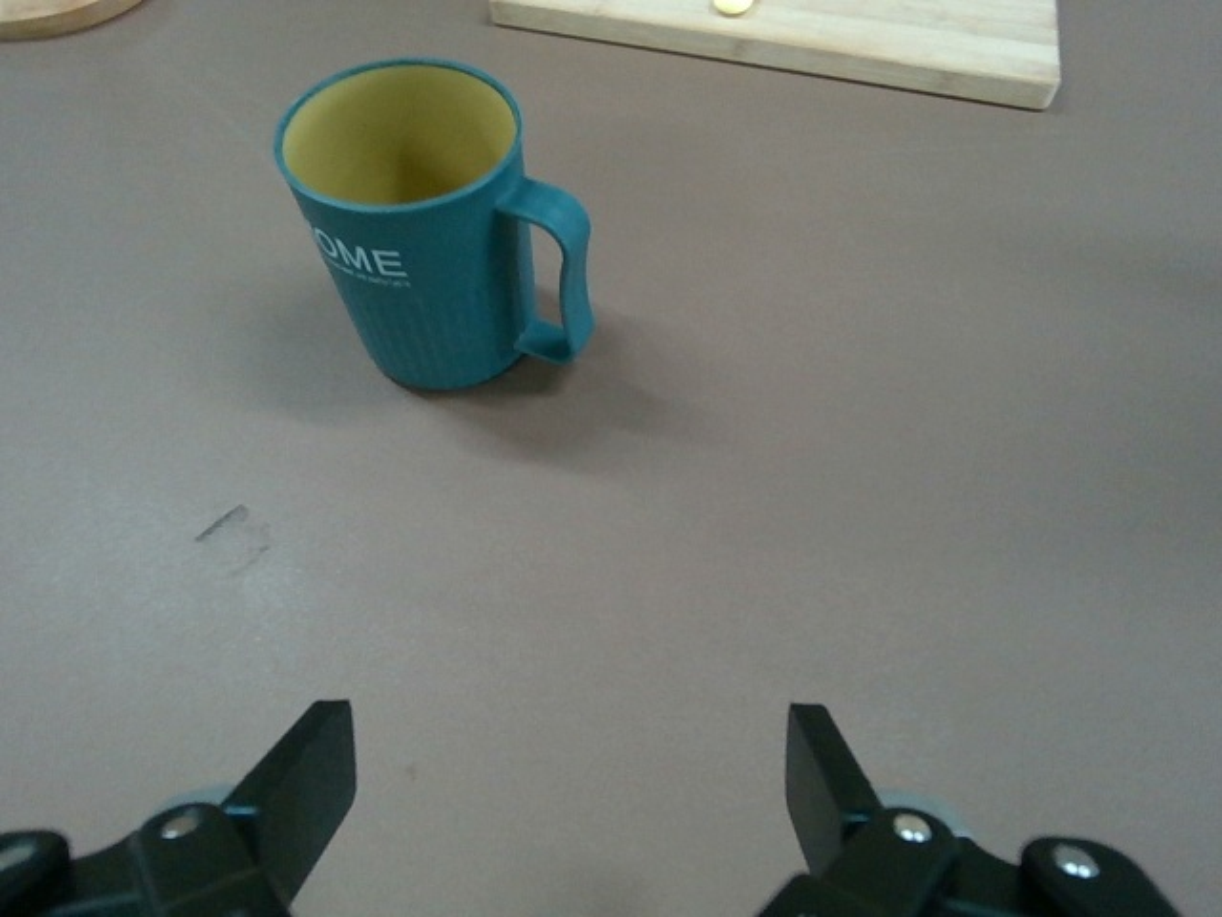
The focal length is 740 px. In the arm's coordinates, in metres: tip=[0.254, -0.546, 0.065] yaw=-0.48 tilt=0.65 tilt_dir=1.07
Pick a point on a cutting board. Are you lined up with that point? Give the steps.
Cutting board: pixel (965, 48)
Where the gripper would land, going straight down: (584, 798)
Error right in the image ≈ 0.214 m
Error up in the image ≈ 0.382 m
Image right, in the arm's axes = (cos(yaw), sin(yaw)) = (cos(-0.48), sin(-0.48)) = (0.887, -0.462)
Image up, in the arm's axes = (-sin(yaw), cos(yaw)) = (0.462, 0.887)
Move = error right × image right + error up × image up = 0.214 × (0.887, -0.462) + 0.382 × (0.462, 0.887) = (0.366, 0.240) m
New position = tip + move = (0.254, -0.546) + (0.366, 0.240) = (0.620, -0.306) m
Length of the move = √(0.366² + 0.240²) = 0.438 m
Lined up (within 0.02 m)? 0.438 ≥ 0.02, so no
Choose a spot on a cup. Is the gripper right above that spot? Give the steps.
Cup: pixel (401, 151)
Where the gripper would land, going straight down: (584, 798)
Error right in the image ≈ -0.070 m
Error up in the image ≈ 0.226 m
Image right, in the arm's axes = (cos(yaw), sin(yaw)) = (cos(-0.48), sin(-0.48)) = (0.887, -0.462)
Image up, in the arm's axes = (-sin(yaw), cos(yaw)) = (0.462, 0.887)
Move = error right × image right + error up × image up = -0.070 × (0.887, -0.462) + 0.226 × (0.462, 0.887) = (0.042, 0.233) m
New position = tip + move = (0.254, -0.546) + (0.042, 0.233) = (0.296, -0.313) m
Length of the move = √(0.042² + 0.233²) = 0.237 m
Lined up (within 0.02 m)? 0.237 ≥ 0.02, so no
